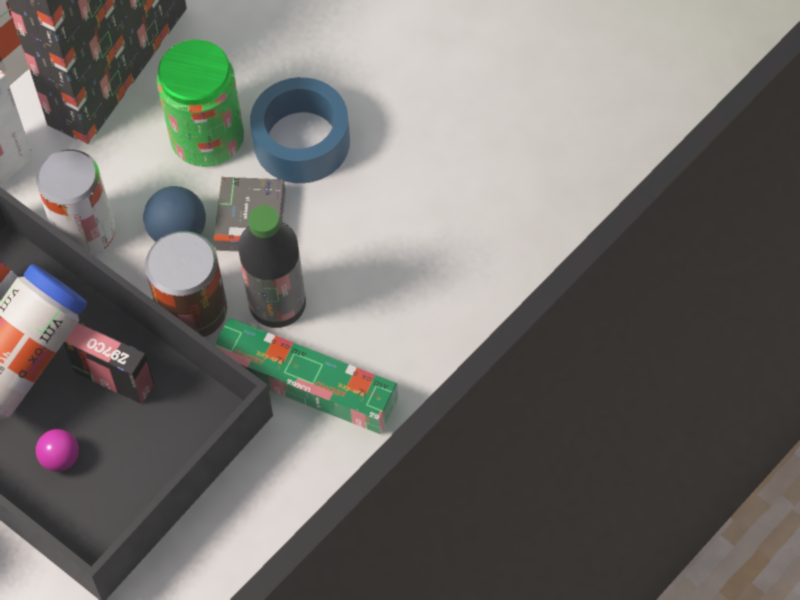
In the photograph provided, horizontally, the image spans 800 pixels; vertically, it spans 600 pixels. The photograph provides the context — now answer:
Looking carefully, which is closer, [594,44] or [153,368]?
[153,368]

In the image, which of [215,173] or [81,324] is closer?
[81,324]

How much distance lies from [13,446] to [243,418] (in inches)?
9.78

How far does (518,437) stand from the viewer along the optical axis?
1.993 metres

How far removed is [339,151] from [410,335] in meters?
0.224

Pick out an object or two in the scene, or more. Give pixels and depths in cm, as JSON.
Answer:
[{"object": "box", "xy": [109, 362], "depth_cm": 222.9}]

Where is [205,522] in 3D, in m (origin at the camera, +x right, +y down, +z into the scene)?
(-0.196, 0.224, 2.228)

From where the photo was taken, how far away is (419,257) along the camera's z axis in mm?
2361

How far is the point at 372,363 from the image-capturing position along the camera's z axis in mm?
2305

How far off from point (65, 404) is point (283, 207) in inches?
12.58

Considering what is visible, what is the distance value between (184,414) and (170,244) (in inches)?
6.99

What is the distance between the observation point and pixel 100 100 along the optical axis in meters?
2.413

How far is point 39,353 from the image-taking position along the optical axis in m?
2.204

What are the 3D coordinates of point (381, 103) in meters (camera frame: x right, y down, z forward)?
(-0.021, -0.218, 2.452)

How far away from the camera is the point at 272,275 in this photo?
2.223 meters

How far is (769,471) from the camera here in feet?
10.395

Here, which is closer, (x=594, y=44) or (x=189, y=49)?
(x=189, y=49)

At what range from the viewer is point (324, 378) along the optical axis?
2257 millimetres
